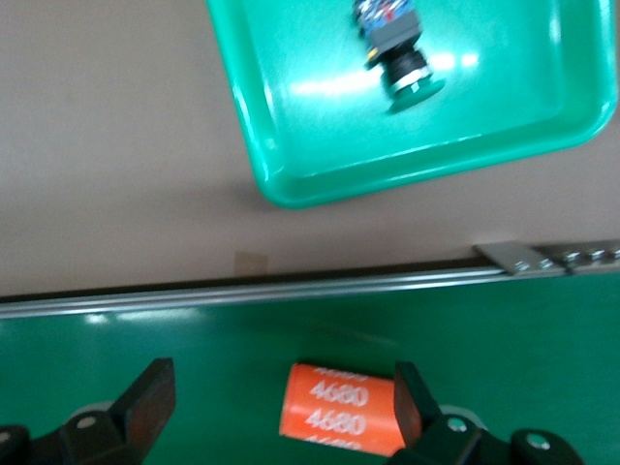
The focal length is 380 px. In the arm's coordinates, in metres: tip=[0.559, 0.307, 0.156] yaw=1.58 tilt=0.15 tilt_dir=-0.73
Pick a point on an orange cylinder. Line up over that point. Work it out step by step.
Orange cylinder: at (338, 412)
Going straight down, the gripper lands at: (308, 292)
Gap right in the image: about 0.020 m
Gap up in the image: about -0.072 m
Image right, in the arm's axes = (cos(yaw), sin(yaw)) = (cos(1.58), sin(1.58)) = (-0.009, 1.000)
Image up, in the arm's axes = (-sin(yaw), cos(yaw)) = (-1.000, -0.009)
Move = gap right * image right + gap up * image up = 0.020 * (-0.009, 1.000) + (-0.072) * (-1.000, -0.009) = (0.072, 0.021) m
Target = tip + move = (0.559, 0.307) + (0.072, 0.021) = (0.631, 0.328) m
Length of the move = sqrt(0.072^2 + 0.021^2) = 0.075 m
Lined up before the move (within 0.02 m)? 0.075 >= 0.02, so no
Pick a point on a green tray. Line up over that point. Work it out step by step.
Green tray: at (291, 185)
Going straight down, the gripper lands at: (308, 292)
Gap right in the image: about -0.018 m
Gap up in the image: about 0.066 m
Image right, in the arm's axes = (cos(yaw), sin(yaw)) = (cos(1.58), sin(1.58)) = (-0.009, 1.000)
Image up, in the arm's axes = (-sin(yaw), cos(yaw)) = (-1.000, -0.009)
Move = gap right * image right + gap up * image up = -0.018 * (-0.009, 1.000) + 0.066 * (-1.000, -0.009) = (-0.066, -0.019) m
Target = tip + move = (0.559, 0.307) + (-0.066, -0.019) = (0.493, 0.288) m
Length of the move = sqrt((-0.066)^2 + (-0.019)^2) = 0.069 m
Lined up before the move (within 0.02 m)? 0.069 >= 0.02, so no
